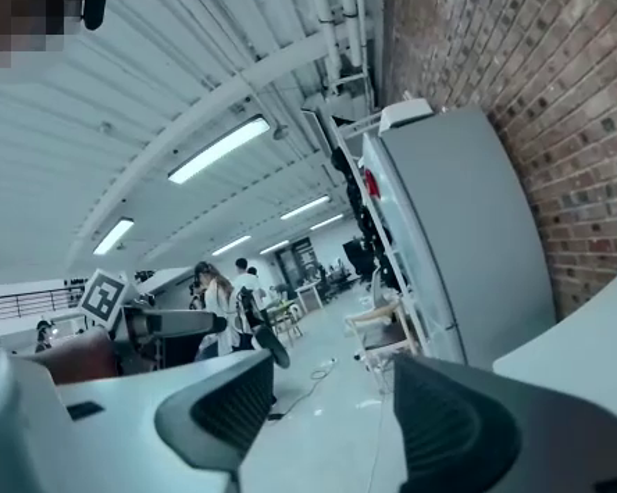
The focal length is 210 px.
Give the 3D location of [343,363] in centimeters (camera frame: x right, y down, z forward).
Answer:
(38.3, 133.4, 217.7)

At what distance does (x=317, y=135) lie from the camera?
2.56m

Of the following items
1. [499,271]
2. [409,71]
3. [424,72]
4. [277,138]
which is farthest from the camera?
[277,138]

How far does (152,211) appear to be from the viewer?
3.00m

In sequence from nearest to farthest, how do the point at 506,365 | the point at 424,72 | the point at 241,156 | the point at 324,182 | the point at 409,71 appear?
the point at 506,365 < the point at 424,72 < the point at 409,71 < the point at 241,156 < the point at 324,182

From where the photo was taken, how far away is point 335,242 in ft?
13.18

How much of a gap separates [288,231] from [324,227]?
70.5 cm

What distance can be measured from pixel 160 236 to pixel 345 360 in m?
4.10

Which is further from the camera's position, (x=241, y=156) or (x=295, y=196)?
(x=295, y=196)

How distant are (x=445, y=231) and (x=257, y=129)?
187.3cm

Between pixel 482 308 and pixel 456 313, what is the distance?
0.387ft

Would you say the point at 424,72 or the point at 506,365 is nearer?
the point at 506,365

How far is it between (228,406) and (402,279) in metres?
1.32

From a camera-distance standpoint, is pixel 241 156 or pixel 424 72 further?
pixel 241 156

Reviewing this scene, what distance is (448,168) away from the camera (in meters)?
0.68

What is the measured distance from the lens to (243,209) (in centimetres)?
391.2

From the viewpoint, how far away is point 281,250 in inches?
159.74

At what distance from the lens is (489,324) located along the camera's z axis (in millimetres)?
633

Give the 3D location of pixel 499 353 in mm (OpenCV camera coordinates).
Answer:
(795, 458, 614)

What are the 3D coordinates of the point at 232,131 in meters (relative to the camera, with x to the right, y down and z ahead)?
(-0.728, -1.078, 1.801)

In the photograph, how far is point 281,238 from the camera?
13.217 ft

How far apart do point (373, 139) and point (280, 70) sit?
1421mm

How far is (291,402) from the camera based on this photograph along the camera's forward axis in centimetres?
179.8
